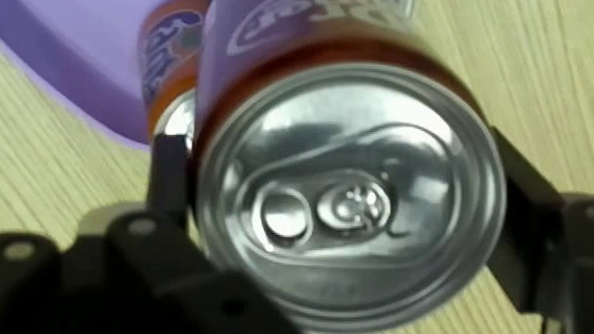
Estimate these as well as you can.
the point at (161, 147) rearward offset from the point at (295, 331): 57 millimeters
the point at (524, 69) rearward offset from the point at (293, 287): 299 millimeters
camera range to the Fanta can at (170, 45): 336 millimeters
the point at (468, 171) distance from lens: 142 millimeters
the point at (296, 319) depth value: 148 millimeters
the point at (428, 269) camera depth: 146 millimeters
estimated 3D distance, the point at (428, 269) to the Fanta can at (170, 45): 218 millimeters
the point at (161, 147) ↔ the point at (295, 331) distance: 67 millimeters
